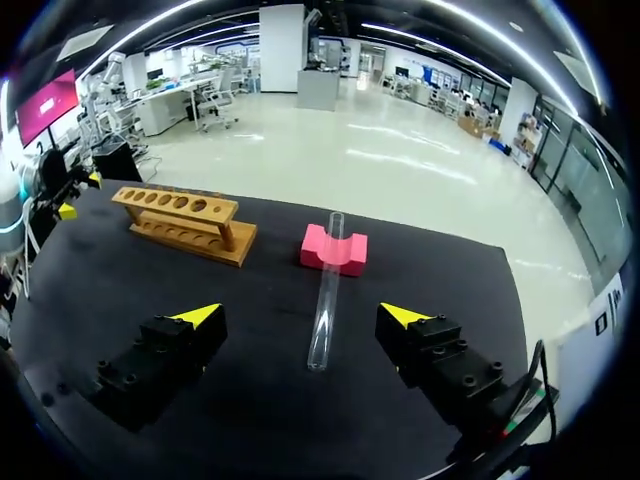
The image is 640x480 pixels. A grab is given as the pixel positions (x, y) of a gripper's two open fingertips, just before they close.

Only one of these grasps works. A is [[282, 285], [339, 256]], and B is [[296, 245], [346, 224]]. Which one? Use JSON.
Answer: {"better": "B", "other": "finger_hits_object"}

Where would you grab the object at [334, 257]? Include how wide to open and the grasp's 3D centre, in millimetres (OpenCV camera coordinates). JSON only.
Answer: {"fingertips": [[292, 255], [349, 234]], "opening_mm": 89, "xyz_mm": [21, 16, 290]}

